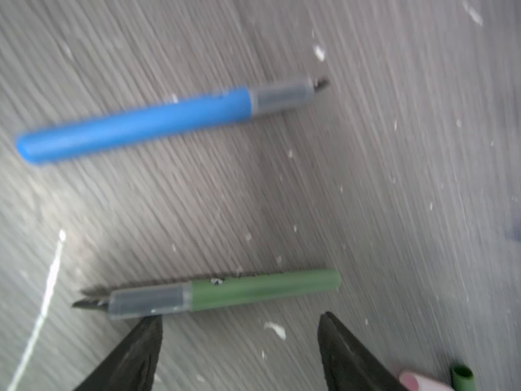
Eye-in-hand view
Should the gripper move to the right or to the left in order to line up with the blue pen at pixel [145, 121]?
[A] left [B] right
A
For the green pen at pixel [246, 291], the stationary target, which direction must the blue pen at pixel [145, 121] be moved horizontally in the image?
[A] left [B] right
B
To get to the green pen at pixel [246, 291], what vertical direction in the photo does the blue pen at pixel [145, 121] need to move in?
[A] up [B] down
B
